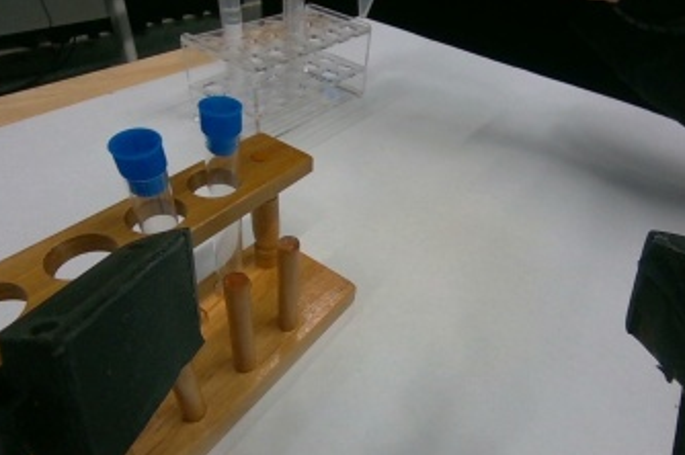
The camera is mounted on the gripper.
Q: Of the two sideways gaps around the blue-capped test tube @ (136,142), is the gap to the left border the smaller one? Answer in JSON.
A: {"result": "yes"}
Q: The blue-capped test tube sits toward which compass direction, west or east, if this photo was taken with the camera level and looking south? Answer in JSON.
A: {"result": "east"}
